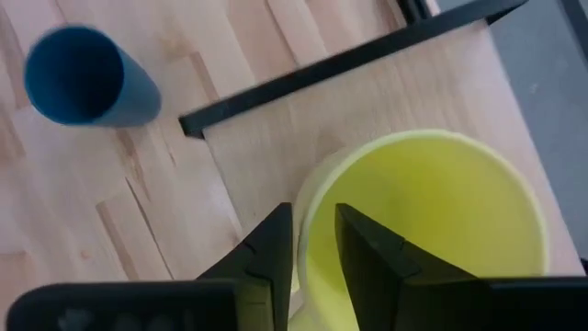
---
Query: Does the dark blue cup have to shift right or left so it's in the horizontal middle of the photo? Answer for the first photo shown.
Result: right
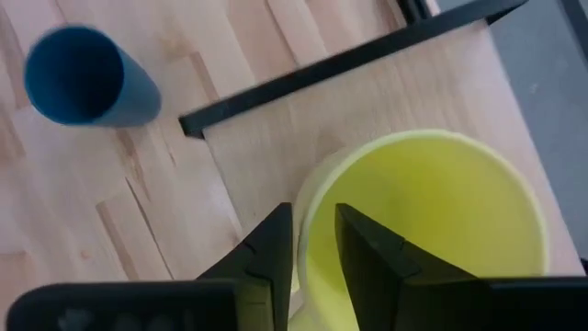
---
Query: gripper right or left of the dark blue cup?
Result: right
